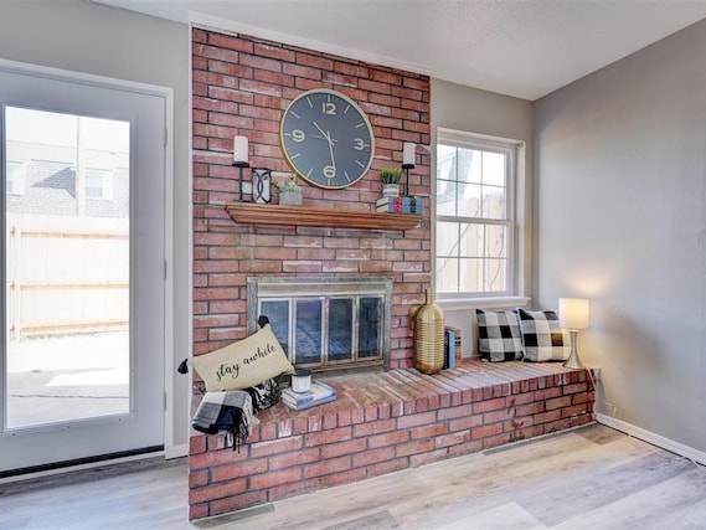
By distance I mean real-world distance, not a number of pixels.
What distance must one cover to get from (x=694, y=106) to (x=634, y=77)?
458mm

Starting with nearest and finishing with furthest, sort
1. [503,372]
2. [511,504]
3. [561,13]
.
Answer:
[511,504], [561,13], [503,372]

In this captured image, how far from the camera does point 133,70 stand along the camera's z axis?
214cm

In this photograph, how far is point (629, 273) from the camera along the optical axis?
2.60 m

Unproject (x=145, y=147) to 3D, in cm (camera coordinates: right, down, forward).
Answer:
(-116, -66, 220)

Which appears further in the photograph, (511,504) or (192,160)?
(192,160)

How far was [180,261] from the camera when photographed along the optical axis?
2.26 m

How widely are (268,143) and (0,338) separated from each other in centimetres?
172

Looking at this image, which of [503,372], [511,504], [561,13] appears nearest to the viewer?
[511,504]

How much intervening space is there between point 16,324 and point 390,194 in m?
2.17

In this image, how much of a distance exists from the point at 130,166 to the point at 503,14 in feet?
7.29

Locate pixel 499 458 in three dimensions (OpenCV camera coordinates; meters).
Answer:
(0.84, 1.11, 2.27)

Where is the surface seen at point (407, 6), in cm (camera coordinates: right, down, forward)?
(29, -138, 211)

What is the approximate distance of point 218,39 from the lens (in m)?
2.25

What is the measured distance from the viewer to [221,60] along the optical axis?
226 centimetres

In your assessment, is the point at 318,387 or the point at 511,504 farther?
the point at 318,387

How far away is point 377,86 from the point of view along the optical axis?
106 inches

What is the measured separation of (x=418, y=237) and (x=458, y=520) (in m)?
1.72

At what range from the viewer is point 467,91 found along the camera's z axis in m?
3.07

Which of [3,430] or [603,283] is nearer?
[3,430]

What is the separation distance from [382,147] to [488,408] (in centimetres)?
180

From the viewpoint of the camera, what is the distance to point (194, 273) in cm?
221

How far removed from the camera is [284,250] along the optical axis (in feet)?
7.94
